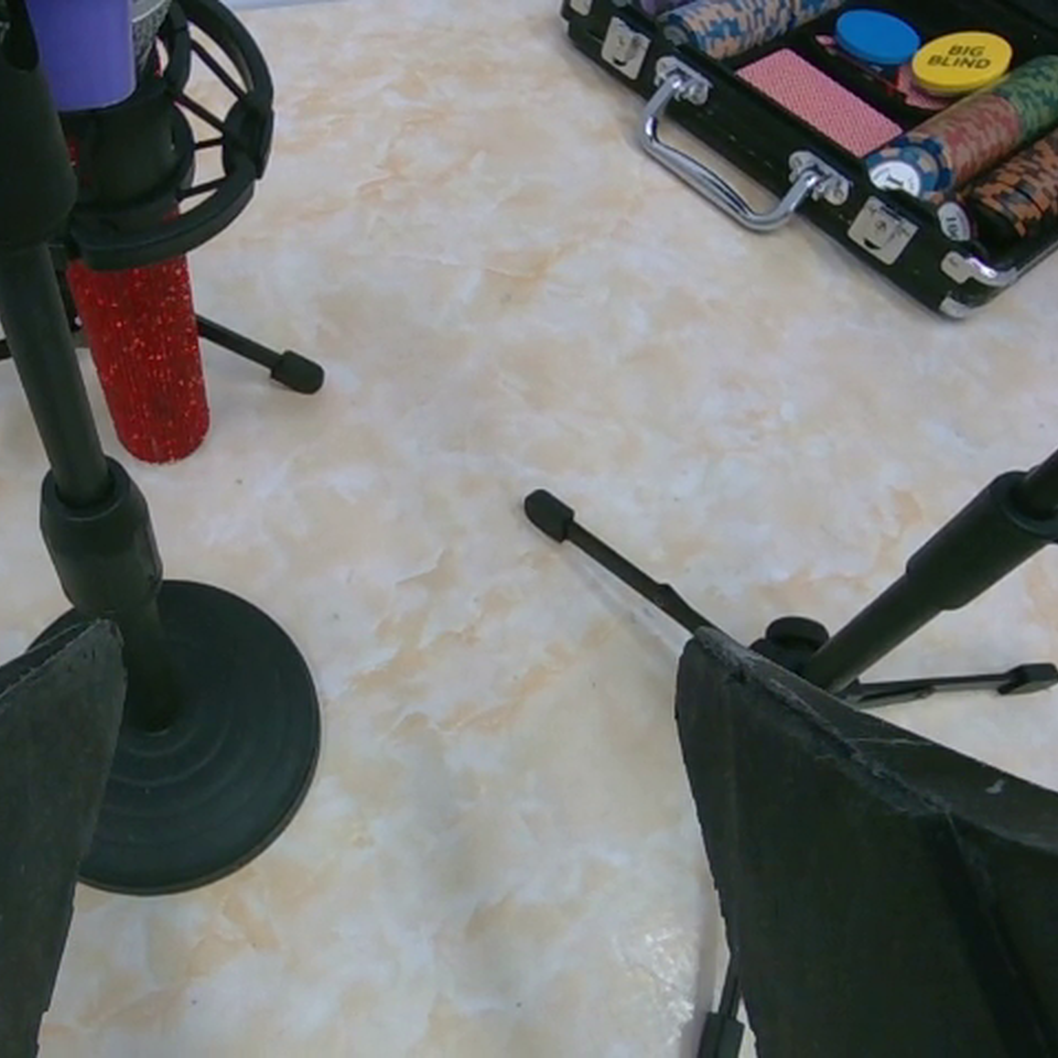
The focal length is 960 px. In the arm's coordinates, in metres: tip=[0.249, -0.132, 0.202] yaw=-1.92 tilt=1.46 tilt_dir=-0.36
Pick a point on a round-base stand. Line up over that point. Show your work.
Round-base stand: at (208, 776)
Going straight down, the gripper lands at: (340, 917)
Offset right in the picture ~ -0.046 m
Offset up in the picture ~ 0.041 m
Picture right, in the arm's axes = (cos(yaw), sin(yaw)) = (cos(-1.92), sin(-1.92)) = (-0.342, -0.940)
Picture up, in the arm's axes = (-sin(yaw), cos(yaw)) = (0.940, -0.342)
Move = offset right * picture right + offset up * picture up = -0.046 * (-0.342, -0.940) + 0.041 * (0.940, -0.342) = (0.054, 0.029) m
New position = tip + move = (0.249, -0.132) + (0.054, 0.029) = (0.303, -0.103) m
Distance to move = sqrt(0.054**2 + 0.029**2) = 0.061 m
Lined up already (within 0.02 m)? 0.061 >= 0.02, so no
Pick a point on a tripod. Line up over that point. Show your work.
Tripod: at (1045, 505)
Going straight down, the gripper lands at: (340, 917)
Offset right in the picture ~ 0.155 m
Offset up in the picture ~ 0.061 m
Picture right, in the arm's axes = (cos(yaw), sin(yaw)) = (cos(-1.92), sin(-1.92)) = (-0.342, -0.940)
Picture up, in the arm's axes = (-sin(yaw), cos(yaw)) = (0.940, -0.342)
Move = offset right * picture right + offset up * picture up = 0.155 * (-0.342, -0.940) + 0.061 * (0.940, -0.342) = (0.004, -0.167) m
New position = tip + move = (0.249, -0.132) + (0.004, -0.167) = (0.253, -0.299) m
Distance to move = sqrt(0.004**2 + (-0.167)**2) = 0.167 m
Lined up already (within 0.02 m)? 0.167 >= 0.02, so no
